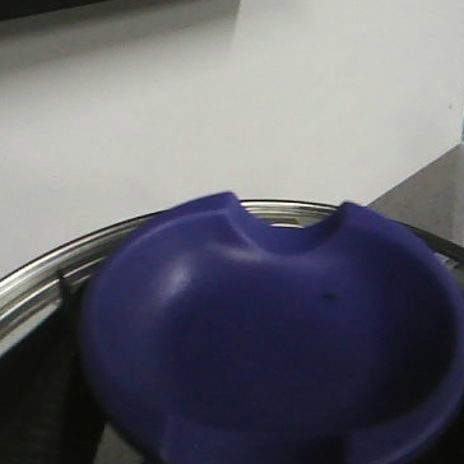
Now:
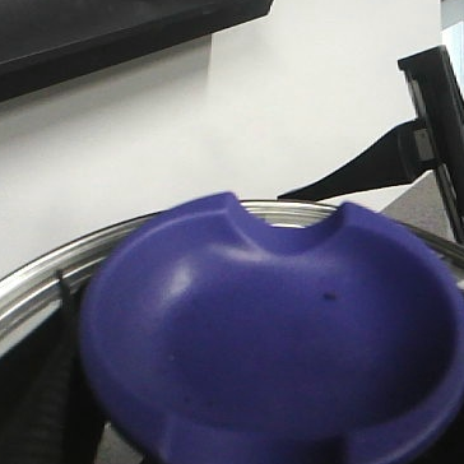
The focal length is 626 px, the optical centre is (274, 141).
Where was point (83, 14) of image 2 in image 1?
out of view
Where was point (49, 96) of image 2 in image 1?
[64, 22]
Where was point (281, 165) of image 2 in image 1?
[298, 131]
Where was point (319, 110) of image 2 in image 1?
[342, 76]
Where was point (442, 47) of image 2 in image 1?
moved
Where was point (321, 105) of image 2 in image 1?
[346, 71]
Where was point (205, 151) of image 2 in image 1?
[223, 106]
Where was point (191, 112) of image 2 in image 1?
[214, 62]
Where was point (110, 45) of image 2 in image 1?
out of view
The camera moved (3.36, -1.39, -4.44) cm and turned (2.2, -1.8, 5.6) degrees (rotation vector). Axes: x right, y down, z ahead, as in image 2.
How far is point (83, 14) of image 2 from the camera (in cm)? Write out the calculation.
Same point in image 1: out of view, so can't triangulate
Depth by eye: about 38.3 cm
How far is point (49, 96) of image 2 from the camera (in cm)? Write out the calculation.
Same point in image 1: (64, 22)
Lens distortion: small
Without the rotation = (64, 22) rotated by (-2.2, 1.8, -5.6) degrees = (78, 67)
Parallax in x = 78 - 49 = 29 px
Pixels from centre = 78 - 274 = -196 px
Depth = (focal length * move right - pixels from centre * move ahead) / parallax = (626 * 3.36 - (-196) * (-4.44)) / 29 = (2103.36 - 870.24) / 29 = 1233.12 / 29 = 42.5 cm
